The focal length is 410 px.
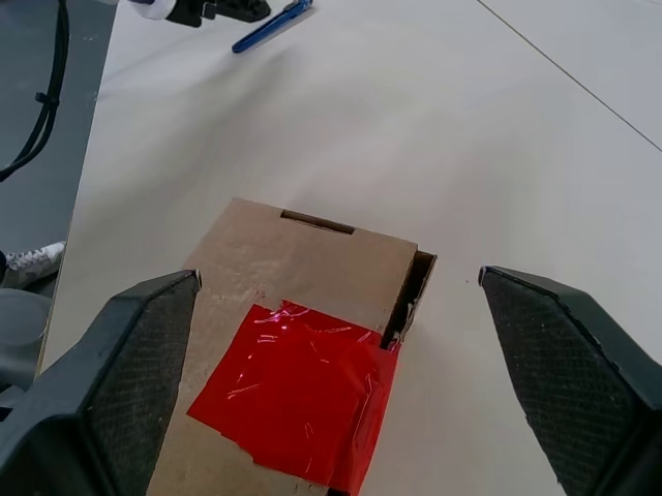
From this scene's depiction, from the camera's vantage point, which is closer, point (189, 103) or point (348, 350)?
point (348, 350)

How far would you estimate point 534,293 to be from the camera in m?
0.079

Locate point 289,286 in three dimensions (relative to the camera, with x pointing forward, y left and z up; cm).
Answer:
(15.6, 1.3, -1.5)

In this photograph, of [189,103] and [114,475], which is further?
[189,103]

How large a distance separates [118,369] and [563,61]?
390 mm

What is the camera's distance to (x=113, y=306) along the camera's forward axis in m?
0.073

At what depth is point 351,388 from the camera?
12.5 centimetres

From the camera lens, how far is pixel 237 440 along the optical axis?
0.119m

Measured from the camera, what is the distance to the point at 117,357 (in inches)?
2.45

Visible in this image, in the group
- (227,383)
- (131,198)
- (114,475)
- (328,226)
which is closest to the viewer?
(114,475)

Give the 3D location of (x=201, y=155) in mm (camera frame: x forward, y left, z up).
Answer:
(306, 93, 69)

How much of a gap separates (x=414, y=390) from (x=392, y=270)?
0.058 m

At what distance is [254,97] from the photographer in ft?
1.135

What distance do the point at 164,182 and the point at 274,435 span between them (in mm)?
224

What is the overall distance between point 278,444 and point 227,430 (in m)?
0.017

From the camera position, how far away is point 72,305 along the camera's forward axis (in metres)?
0.234

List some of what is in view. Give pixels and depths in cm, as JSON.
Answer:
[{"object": "tape", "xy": [295, 398], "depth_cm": 12.5}]

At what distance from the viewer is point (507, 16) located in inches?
15.22
